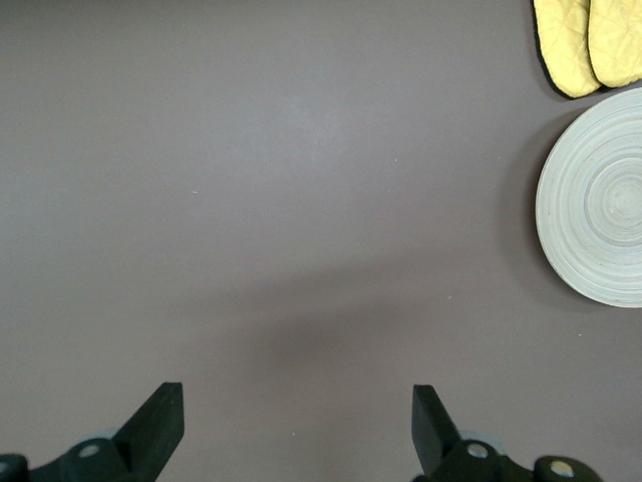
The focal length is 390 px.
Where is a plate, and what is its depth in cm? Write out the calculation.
Location: (589, 188)
Endpoints: (588, 110), (588, 296)
Size in the image = 296 - 110 = 186 px
True size ≈ 25.7 cm
Distance from the camera = focal length × true size / size in the image = 390 × 25.7 / 186 = 53.9 cm
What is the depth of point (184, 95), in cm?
51.8
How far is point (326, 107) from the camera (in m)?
0.53
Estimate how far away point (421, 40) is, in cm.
51.8
